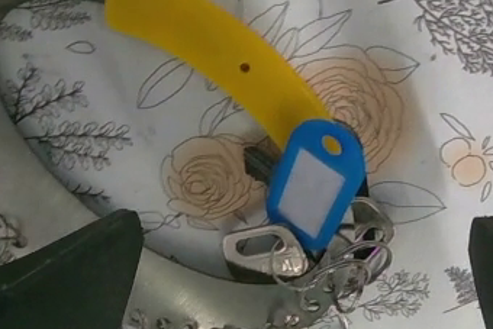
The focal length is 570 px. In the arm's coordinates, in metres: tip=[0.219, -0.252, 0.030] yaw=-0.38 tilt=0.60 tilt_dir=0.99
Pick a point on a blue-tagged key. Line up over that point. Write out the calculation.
Blue-tagged key: at (318, 177)
Spot straight below the gripper: (297, 211)
Error right in the image ≈ 0.005 m
Error up in the image ≈ 0.013 m
Image right, in the arm's axes = (cos(yaw), sin(yaw)) = (cos(-0.38), sin(-0.38)) = (0.929, -0.371)
Image up, in the arm's axes = (-sin(yaw), cos(yaw)) = (0.371, 0.929)
Move = error right · image right + error up · image up = 0.005 · (0.929, -0.371) + 0.013 · (0.371, 0.929) = (0.009, 0.010) m
New position = tip + move = (0.219, -0.252) + (0.009, 0.010) = (0.228, -0.242) m
Length of the move = √(0.009² + 0.010²) = 0.013 m
Lined up to begin with (within 0.02 m)? 0.013 < 0.02, so yes
